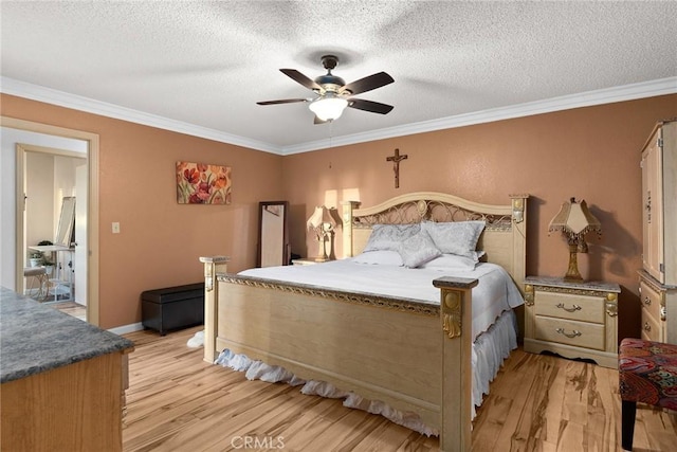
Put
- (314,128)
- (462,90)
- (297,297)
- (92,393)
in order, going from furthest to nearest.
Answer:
(314,128), (462,90), (297,297), (92,393)

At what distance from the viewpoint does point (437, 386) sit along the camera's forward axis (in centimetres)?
194

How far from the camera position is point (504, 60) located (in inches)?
106

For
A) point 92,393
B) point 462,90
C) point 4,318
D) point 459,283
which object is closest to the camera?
point 92,393

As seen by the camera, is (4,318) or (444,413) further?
(444,413)

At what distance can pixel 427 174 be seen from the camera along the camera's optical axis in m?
4.45

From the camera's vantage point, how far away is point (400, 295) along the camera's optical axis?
2.21 m

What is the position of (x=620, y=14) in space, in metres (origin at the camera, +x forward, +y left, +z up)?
(2.10, -1.67, 1.25)

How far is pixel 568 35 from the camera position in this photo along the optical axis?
2.34m

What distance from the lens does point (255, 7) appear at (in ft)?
6.70

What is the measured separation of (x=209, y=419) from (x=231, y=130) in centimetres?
366

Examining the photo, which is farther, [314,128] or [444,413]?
[314,128]

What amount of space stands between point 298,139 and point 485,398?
4110mm

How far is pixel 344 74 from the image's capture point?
2.94 m

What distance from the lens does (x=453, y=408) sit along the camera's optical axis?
186 centimetres

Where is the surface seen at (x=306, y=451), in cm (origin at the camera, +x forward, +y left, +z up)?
(192, 18, -122)

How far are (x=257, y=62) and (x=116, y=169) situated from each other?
7.30ft

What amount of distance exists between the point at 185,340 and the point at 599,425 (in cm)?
355

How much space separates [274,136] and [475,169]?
277 cm

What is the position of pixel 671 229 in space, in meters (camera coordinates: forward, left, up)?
(2.35, -2.21, -0.02)

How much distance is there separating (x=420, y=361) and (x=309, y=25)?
2.14 metres

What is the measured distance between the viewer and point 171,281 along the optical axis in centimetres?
437

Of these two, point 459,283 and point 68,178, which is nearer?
point 459,283
